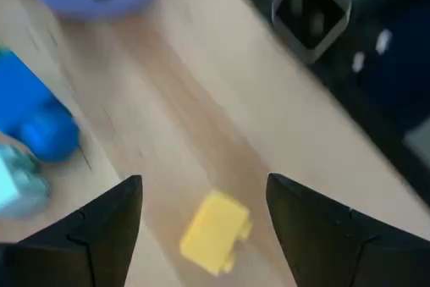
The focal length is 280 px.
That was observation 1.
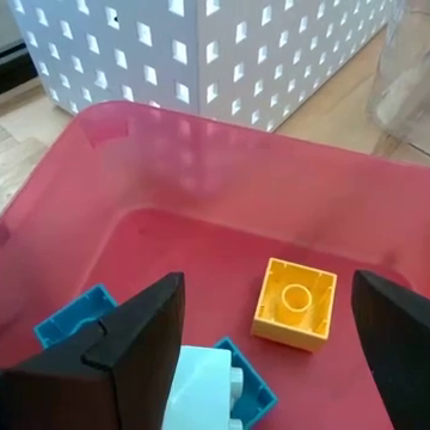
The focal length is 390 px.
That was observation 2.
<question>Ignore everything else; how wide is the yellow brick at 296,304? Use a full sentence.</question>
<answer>The real width of the yellow brick at 296,304 is roughly 32 mm.</answer>
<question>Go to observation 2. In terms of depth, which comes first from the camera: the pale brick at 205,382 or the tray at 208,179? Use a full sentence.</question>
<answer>Between the pale brick at 205,382 and the tray at 208,179, the lens is nearest to the pale brick.</answer>
